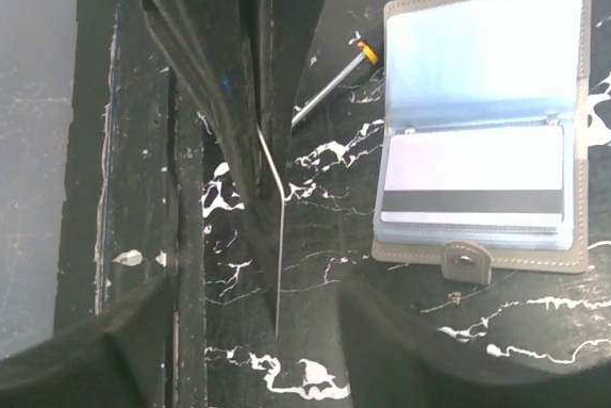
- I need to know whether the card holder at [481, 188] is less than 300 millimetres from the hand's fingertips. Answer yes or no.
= Yes.
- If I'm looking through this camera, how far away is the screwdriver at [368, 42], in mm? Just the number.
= 286
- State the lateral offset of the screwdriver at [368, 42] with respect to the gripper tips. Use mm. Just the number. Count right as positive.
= +73
